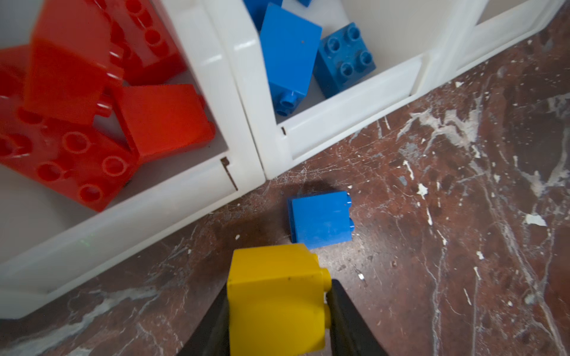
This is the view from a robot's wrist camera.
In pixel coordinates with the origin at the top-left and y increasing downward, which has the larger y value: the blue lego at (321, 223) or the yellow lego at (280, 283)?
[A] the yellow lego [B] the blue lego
[A] the yellow lego
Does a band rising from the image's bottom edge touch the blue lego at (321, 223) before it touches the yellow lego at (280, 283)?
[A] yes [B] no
[B] no
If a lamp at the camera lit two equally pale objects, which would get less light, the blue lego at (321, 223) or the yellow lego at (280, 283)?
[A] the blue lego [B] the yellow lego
[A] the blue lego
